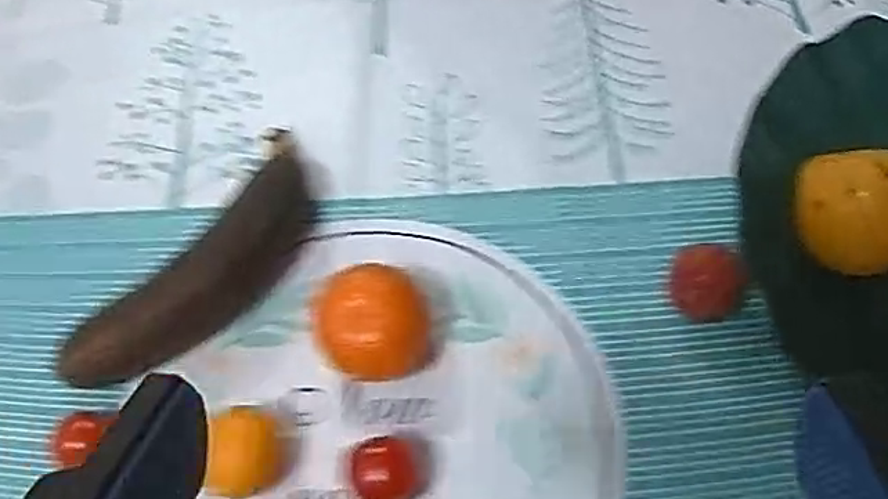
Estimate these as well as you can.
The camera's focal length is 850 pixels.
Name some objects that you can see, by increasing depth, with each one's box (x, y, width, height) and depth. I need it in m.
1. orange fruit: [203, 405, 82, 94]; 0.288 m
2. red cherry tomato: [50, 411, 62, 56]; 0.294 m
3. orange fruit: [311, 263, 121, 119]; 0.309 m
4. red cherry tomato: [668, 243, 79, 79]; 0.319 m
5. dark brown banana: [57, 130, 260, 258]; 0.329 m

